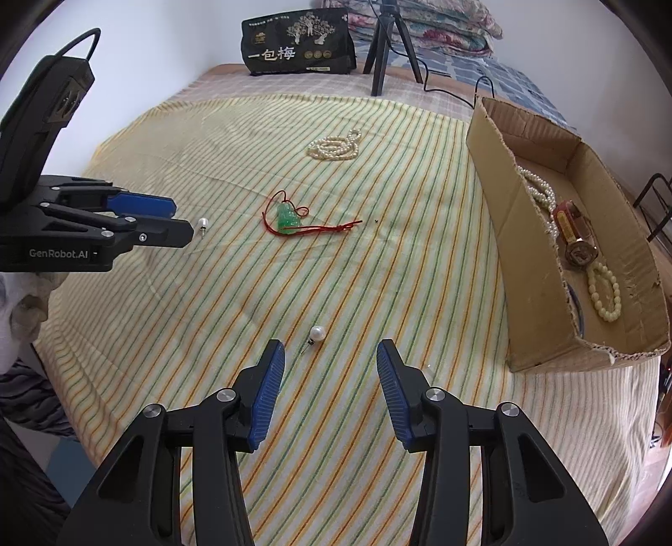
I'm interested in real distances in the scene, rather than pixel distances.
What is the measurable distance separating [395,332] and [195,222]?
176 millimetres

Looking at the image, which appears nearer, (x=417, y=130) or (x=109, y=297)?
(x=109, y=297)

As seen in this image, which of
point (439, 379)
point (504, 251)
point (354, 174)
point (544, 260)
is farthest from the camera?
point (354, 174)

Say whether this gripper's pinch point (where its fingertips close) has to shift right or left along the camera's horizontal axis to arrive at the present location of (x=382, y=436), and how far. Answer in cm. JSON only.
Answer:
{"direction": "right", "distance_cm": 2.5}

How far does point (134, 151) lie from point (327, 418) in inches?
17.55

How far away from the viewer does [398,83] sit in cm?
34.2

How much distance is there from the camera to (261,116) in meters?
0.280

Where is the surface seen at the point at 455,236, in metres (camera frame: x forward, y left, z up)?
(0.170, -0.090, 0.031)

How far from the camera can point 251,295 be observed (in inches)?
6.20

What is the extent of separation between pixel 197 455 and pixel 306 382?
8.8cm

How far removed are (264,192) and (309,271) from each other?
88 mm

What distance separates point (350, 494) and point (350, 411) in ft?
0.155

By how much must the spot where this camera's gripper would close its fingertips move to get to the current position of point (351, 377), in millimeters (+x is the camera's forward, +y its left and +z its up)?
(1, -10, -16)

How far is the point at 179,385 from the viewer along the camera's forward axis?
0.129m

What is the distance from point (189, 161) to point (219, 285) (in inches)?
7.23

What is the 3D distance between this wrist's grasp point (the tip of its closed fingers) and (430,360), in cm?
5.5

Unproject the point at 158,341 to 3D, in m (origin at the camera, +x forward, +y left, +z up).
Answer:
(0.144, 0.117, -0.042)

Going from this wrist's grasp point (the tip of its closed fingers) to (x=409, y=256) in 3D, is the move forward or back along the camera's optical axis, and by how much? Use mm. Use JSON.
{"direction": "forward", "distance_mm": 35}

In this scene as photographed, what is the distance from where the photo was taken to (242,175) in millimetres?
216

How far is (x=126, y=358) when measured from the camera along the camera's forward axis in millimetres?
137

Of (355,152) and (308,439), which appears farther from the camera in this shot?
(355,152)

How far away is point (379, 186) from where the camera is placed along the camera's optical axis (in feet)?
0.645

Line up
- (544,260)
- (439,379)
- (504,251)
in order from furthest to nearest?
(504,251), (439,379), (544,260)

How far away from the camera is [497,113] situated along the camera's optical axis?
19.2 cm

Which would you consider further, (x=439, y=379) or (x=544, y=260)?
(x=439, y=379)

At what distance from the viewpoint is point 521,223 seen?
12.3 cm

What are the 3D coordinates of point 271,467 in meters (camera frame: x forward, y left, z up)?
(0.106, 0.031, -0.098)
